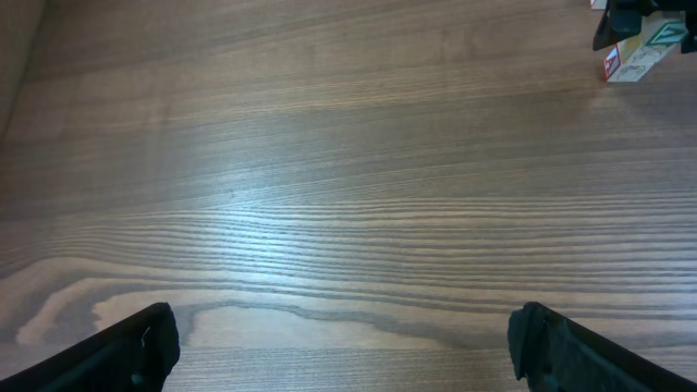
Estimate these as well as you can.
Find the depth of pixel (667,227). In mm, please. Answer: It's 331 millimeters away.
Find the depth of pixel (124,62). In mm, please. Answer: It's 521 millimeters away.
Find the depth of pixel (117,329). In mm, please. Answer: It's 75 millimeters away.
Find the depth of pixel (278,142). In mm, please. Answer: It's 433 millimeters away.
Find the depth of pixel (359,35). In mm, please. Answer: It's 461 millimeters away.
